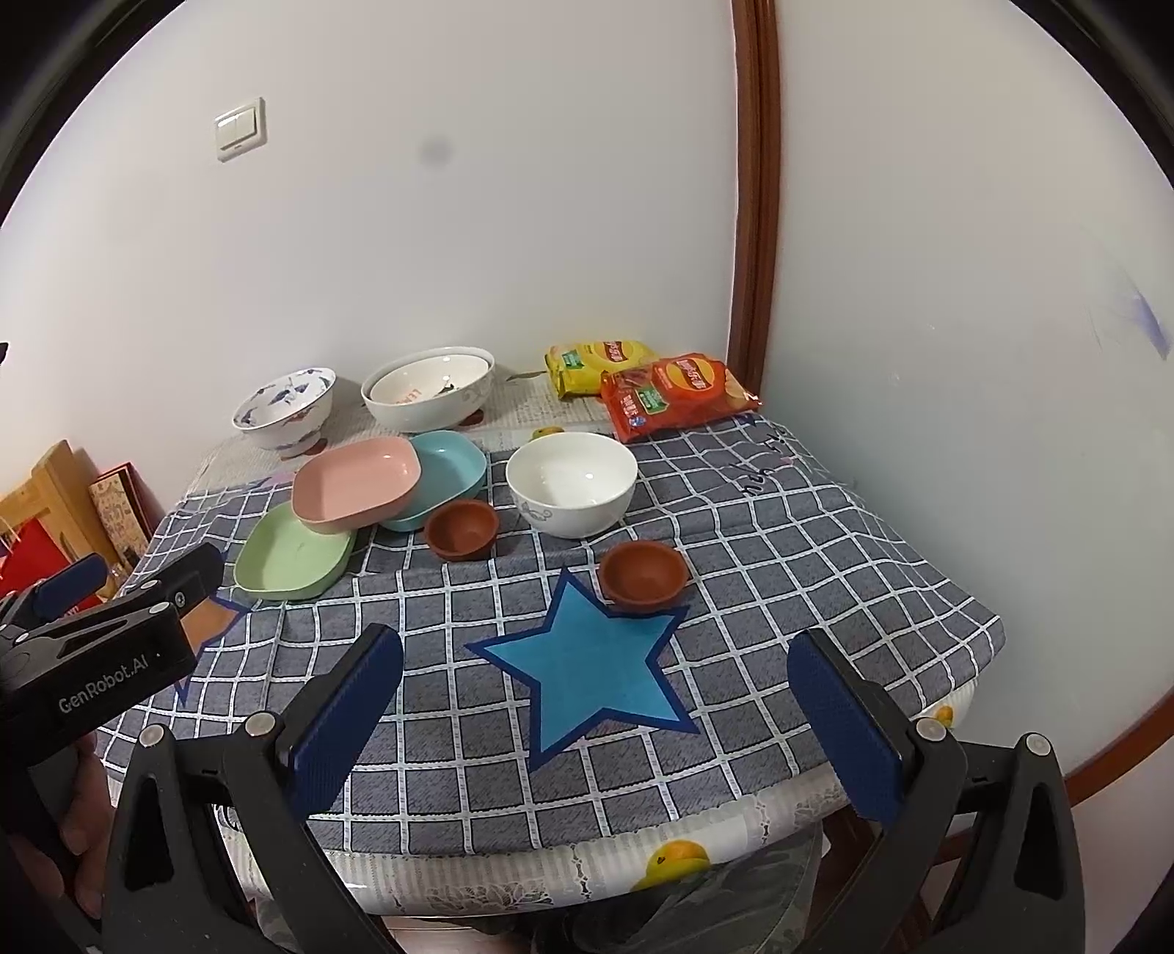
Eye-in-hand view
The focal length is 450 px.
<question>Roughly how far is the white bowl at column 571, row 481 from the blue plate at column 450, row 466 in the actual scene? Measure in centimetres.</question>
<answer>About 16.0 centimetres, straight-line.</answer>
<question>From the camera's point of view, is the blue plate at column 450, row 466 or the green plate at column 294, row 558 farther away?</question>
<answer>The blue plate is farther.</answer>
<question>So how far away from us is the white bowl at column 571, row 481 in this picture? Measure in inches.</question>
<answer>Roughly 18.2 inches from the viewpoint.</answer>
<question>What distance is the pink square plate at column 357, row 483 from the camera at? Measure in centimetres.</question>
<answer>The pink square plate at column 357, row 483 sits about 44.9 centimetres away.</answer>
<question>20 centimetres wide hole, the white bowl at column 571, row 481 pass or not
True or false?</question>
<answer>true</answer>
